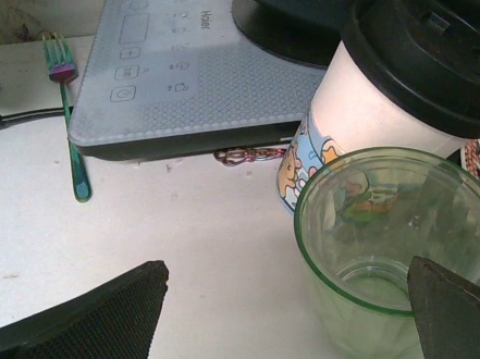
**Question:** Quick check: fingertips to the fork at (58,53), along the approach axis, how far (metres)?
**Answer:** 0.299 m

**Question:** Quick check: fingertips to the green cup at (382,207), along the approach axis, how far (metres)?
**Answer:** 0.062 m

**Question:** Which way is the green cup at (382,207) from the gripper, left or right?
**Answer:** right

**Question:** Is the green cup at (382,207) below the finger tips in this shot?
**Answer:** no

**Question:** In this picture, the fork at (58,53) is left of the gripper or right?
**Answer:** left

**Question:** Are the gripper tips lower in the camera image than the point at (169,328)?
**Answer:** no

